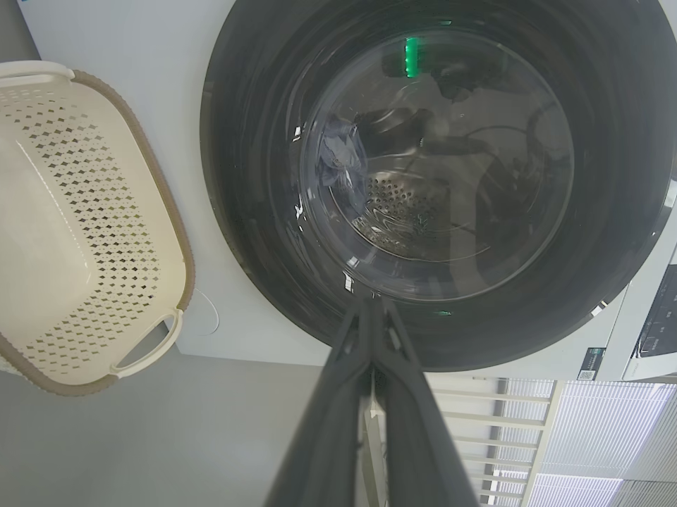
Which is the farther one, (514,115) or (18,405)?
(18,405)

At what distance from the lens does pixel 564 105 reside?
0.29 meters

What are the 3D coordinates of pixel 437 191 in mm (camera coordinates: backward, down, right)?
(-390, -72, 115)

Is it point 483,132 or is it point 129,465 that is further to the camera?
point 129,465

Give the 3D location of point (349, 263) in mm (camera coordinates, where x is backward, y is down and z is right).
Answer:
(-441, 14, 15)

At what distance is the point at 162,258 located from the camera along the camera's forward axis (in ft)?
1.58

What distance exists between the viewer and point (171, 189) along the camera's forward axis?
45.3cm

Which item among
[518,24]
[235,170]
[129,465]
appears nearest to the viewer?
[518,24]

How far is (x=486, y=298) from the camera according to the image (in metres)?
0.39

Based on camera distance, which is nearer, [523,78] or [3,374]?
[523,78]

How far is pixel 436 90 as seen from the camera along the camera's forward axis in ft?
1.11

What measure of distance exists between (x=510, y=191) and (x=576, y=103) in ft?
0.34

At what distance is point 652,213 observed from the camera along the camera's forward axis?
0.867 feet

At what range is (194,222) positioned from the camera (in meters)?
0.47

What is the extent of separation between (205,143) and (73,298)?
0.930 ft

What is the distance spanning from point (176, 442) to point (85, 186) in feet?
1.50

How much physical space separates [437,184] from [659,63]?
21.7 centimetres

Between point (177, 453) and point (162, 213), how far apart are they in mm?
447

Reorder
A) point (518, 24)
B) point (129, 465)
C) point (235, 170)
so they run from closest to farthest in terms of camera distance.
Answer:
point (518, 24), point (235, 170), point (129, 465)

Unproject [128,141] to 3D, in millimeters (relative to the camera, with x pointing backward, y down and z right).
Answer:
(-412, -126, -236)

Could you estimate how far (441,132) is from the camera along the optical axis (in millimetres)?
360

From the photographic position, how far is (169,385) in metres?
0.63

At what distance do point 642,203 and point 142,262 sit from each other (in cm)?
57.0
